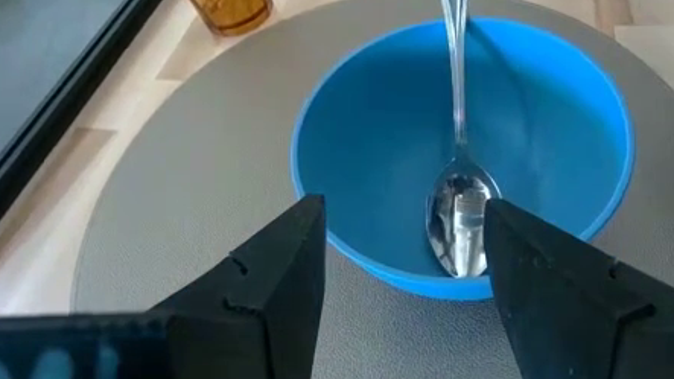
(1) When adding a border on one side to centre the spoon located at x=463, y=189, which side is left without a border, left or right? Return JSON.
Solution: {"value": "left"}
(2) Which half of the picture would contain the spoon located at x=463, y=189, left or right, after a flip that keeps the top and bottom edges where they are? Return JSON.
Solution: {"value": "left"}
